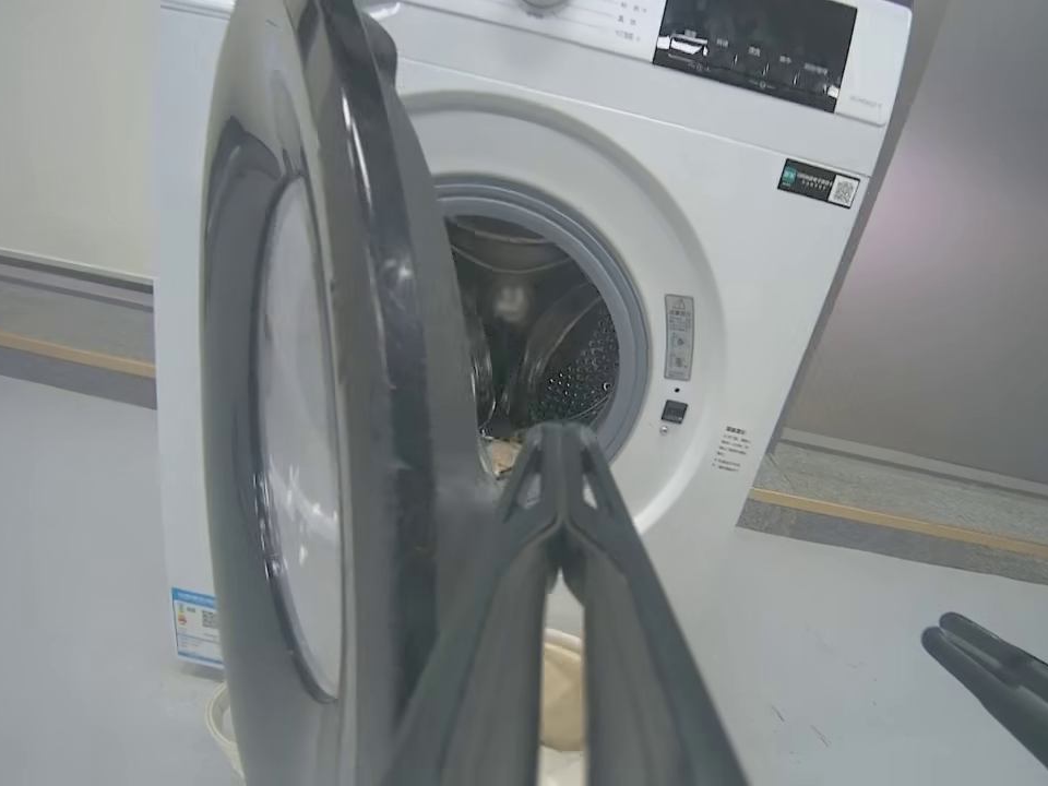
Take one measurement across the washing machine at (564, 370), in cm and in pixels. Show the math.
Real size ≈ 59.3 cm
Opposite edges: (158, 370), (797, 370)
Size in pixels = 797 - 158 = 639 px
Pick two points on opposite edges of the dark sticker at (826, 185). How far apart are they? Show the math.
Real size ≈ 6.8 cm
Opposite edges: (780, 173), (856, 194)
Size in pixels = √((856 - 780)² + (194 - 173)²) = 79 px
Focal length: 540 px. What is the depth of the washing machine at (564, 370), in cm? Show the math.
Depth = focal length × real size / size in pixels = 540 × 59.3 / 639 = 50.1 cm
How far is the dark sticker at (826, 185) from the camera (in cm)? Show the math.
Depth = focal length × real size / size in pixels = 540 × 6.8 / 79 = 46.5 cm
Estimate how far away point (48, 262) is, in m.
1.51
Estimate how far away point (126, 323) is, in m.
1.40
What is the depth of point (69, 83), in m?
1.33
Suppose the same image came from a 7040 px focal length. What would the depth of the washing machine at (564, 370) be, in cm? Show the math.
Depth = focal length × real size / size in pixels = 7040 × 59.3 / 639 = 653.3 cm
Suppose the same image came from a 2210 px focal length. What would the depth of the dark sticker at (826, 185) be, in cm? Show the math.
Depth = focal length × real size / size in pixels = 2210 × 6.8 / 79 = 190.2 cm
